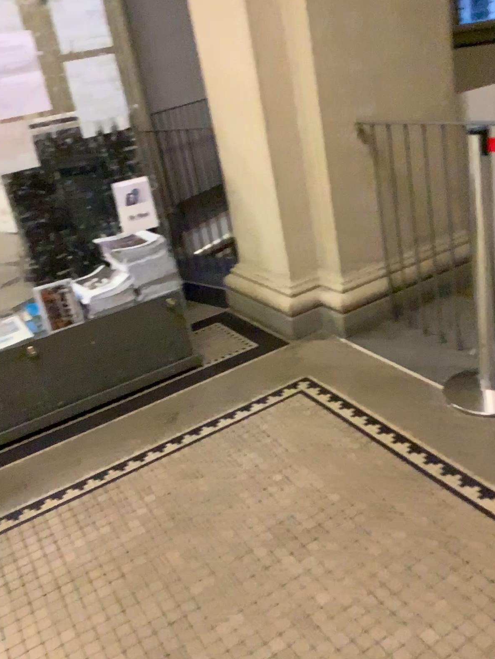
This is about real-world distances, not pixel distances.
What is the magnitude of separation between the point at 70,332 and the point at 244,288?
3.49ft

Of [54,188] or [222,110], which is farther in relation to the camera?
[222,110]

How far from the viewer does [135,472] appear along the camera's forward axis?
2509 mm

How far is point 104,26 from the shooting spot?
8.54ft

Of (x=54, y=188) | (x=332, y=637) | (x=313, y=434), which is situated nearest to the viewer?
(x=332, y=637)

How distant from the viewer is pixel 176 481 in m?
2.41

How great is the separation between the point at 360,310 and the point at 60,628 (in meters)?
2.01

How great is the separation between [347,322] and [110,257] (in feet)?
3.94

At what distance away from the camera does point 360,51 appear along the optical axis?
294 cm

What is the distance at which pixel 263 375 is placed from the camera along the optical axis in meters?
3.02

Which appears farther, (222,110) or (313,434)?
(222,110)

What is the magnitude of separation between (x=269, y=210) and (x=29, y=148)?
1.15 m

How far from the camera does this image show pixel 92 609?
192 cm

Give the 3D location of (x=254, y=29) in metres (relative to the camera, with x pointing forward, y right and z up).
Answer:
(2.88, 0.03, 1.35)

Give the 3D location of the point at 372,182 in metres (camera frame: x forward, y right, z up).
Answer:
(3.17, 0.61, 0.72)

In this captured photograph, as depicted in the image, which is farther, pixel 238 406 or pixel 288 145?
pixel 288 145

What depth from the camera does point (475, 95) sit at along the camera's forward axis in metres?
3.70

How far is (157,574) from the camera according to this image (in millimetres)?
1987

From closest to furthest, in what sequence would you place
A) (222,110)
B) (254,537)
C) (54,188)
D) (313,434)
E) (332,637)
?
(332,637)
(254,537)
(313,434)
(54,188)
(222,110)

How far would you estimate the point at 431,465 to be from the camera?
2207 mm

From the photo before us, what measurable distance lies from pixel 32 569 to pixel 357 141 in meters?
2.24

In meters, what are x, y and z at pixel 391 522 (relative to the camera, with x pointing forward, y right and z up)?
(2.01, 0.43, -0.58)

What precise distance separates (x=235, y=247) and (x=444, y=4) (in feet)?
5.37
